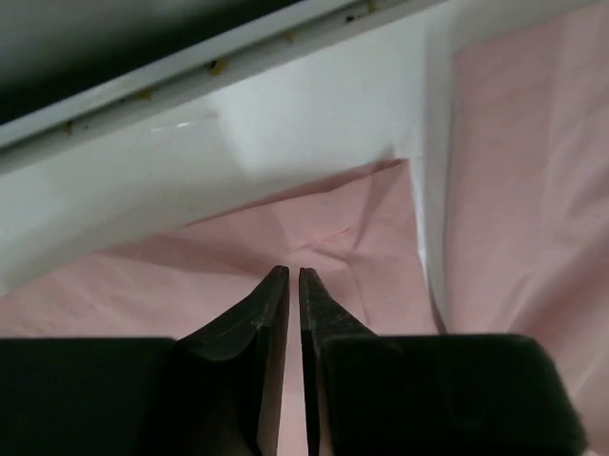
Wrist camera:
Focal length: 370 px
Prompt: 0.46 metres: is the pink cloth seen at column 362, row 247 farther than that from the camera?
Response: no

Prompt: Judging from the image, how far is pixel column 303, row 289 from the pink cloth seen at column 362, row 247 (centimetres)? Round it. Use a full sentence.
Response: The 3D distance between pixel column 303, row 289 and the pink cloth seen at column 362, row 247 comes to 9 centimetres.

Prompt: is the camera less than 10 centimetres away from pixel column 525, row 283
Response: no

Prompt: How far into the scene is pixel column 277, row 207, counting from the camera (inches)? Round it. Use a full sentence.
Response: From the lens, pixel column 277, row 207 is about 7 inches away.

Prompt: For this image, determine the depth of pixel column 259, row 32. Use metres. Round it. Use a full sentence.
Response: From where the picture was taken, pixel column 259, row 32 is about 0.20 metres away.

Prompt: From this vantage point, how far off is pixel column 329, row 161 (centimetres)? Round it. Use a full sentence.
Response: The estimated depth of pixel column 329, row 161 from the camera is 18 centimetres.

